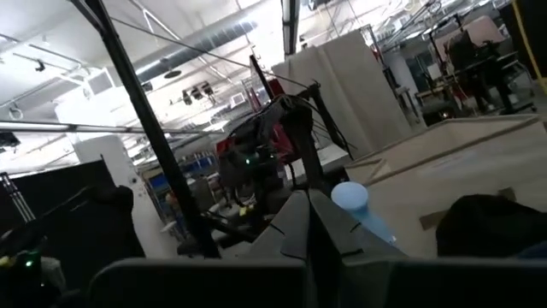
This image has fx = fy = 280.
The gripper's remaining advance to be level with the black garment at (x=491, y=227) is 0.192m.
The gripper's remaining advance to be level with the beige box at (x=479, y=155) is 0.306m.
I need to move sideways to line up with the beige box at (x=479, y=155), and the move is 0.309m right.
